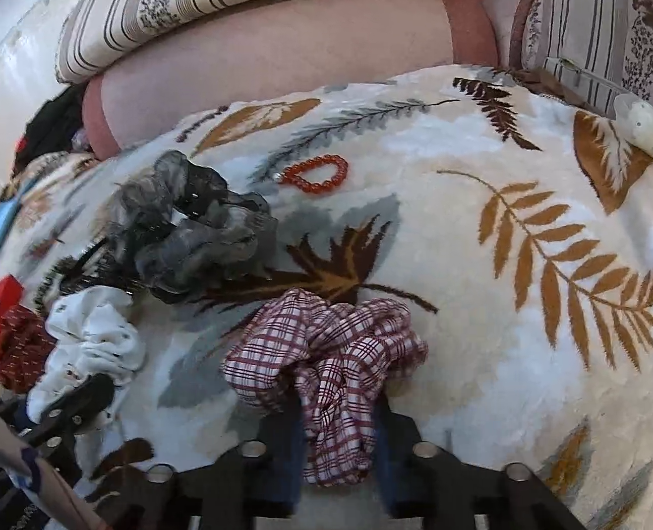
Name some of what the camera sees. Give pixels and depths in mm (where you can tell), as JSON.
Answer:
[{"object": "red bead bracelet", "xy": [314, 173]}, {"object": "red-and-white plaid scrunchie", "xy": [335, 359], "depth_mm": 107}]

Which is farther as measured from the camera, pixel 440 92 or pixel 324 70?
pixel 324 70

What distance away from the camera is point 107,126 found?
0.449 metres

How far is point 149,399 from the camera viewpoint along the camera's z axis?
0.433 feet

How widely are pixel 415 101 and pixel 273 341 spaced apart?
31.9 cm

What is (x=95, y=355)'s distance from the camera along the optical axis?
0.413 feet

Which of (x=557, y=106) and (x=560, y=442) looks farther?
(x=557, y=106)

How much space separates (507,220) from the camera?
170 mm

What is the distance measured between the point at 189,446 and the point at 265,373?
0.059 metres

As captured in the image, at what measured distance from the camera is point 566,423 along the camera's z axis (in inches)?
3.45

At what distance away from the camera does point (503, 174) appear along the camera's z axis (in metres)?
0.199

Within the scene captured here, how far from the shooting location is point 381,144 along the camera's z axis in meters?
0.247

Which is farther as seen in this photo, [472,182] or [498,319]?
[472,182]

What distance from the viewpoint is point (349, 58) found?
41.5 cm

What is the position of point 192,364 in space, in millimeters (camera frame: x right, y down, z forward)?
(-70, 49, 143)

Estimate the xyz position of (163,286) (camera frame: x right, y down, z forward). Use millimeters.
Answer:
(-86, 9, 147)

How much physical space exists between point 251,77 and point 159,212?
1.280ft

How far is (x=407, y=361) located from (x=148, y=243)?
0.462ft
